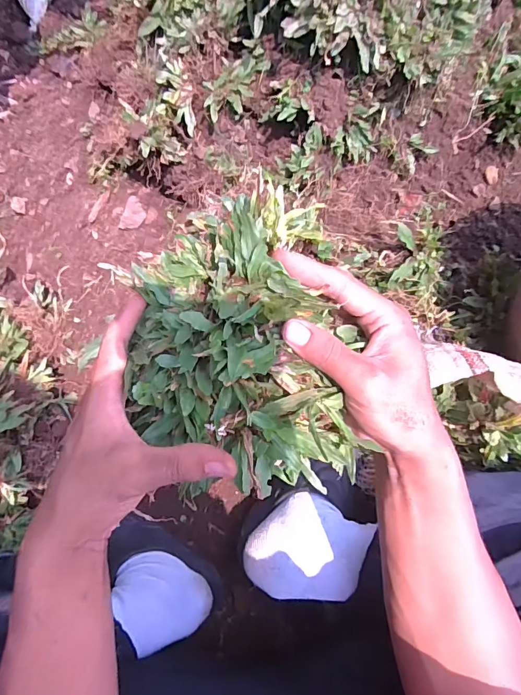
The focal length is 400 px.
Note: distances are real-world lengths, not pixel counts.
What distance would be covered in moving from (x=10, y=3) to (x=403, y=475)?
1.035m

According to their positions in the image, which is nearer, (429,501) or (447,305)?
(429,501)

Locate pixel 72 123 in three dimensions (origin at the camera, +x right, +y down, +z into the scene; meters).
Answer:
(-0.321, -0.382, 0.688)

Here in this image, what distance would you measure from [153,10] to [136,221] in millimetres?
272

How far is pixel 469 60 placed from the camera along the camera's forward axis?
553 mm

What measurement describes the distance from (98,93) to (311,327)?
26.50 inches

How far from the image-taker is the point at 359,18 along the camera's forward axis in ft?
1.430

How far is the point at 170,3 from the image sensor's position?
20.71 inches

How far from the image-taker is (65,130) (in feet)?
2.252

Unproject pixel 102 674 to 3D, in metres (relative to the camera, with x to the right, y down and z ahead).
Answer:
(-0.099, 0.205, 0.252)

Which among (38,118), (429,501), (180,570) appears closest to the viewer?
(429,501)

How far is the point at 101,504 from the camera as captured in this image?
0.759 feet

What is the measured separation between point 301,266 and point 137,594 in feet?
1.381

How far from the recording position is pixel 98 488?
8.98 inches

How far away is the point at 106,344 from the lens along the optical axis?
10.96 inches

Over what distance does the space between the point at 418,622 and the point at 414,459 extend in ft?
0.414

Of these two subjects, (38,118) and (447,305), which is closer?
(447,305)

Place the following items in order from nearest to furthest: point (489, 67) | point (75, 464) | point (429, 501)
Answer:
1. point (75, 464)
2. point (429, 501)
3. point (489, 67)

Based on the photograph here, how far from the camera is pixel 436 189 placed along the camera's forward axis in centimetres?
59.4

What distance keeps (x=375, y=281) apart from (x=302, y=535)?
0.322 meters

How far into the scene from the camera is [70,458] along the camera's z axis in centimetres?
24.8

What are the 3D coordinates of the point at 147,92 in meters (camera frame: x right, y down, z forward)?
(-0.151, -0.342, 0.541)

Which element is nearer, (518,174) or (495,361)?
(495,361)
